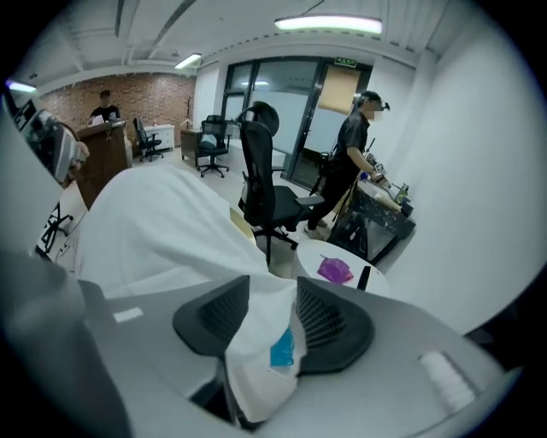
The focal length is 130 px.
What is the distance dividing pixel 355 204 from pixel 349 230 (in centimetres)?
38.4

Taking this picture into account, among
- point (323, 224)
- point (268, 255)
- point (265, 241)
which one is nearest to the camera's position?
point (268, 255)

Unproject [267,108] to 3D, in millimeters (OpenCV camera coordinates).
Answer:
(-34, -521, 528)

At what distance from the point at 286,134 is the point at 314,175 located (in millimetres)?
1059

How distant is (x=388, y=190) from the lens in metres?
1.135

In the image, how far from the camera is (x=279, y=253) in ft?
4.200

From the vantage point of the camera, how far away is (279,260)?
1215 mm

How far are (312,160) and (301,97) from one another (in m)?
1.291

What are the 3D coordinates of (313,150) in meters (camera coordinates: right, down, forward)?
(0.781, -1.282, 2.362)

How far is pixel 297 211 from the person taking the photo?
3.290 feet

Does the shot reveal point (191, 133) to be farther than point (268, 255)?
Yes

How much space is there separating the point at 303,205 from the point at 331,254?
0.369m

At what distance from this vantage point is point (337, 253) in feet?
2.612

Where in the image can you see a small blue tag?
(282, 349)

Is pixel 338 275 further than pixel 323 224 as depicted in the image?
No

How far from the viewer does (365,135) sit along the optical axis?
2.694 ft

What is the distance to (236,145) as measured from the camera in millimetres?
2387

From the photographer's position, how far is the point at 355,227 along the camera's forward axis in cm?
104.9
